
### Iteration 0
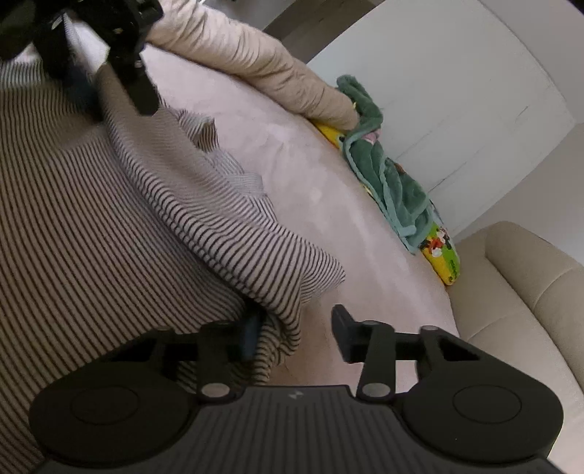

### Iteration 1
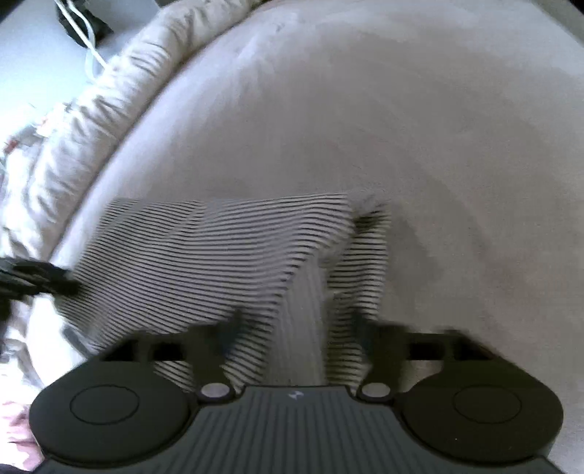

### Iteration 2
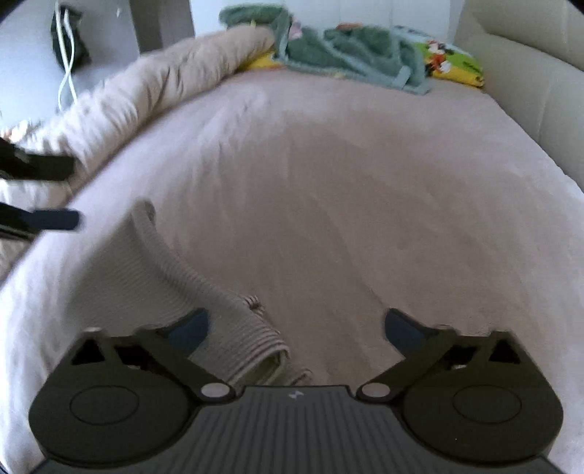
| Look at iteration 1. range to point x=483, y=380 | 5.3 centimetres |
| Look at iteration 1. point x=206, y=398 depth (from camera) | 5.4 centimetres |
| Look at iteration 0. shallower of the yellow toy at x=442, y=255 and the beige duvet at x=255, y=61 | the beige duvet |
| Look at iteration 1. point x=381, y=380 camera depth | 6.1 centimetres |
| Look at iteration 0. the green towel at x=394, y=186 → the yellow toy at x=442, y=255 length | 37.6 centimetres |
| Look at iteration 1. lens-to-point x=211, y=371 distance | 6.5 centimetres |
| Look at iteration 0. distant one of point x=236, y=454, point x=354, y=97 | point x=354, y=97 |
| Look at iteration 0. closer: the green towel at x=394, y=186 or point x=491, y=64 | the green towel at x=394, y=186 |
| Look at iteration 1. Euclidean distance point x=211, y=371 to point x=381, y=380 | 4.4 centimetres |
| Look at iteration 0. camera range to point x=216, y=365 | 6.8 centimetres |
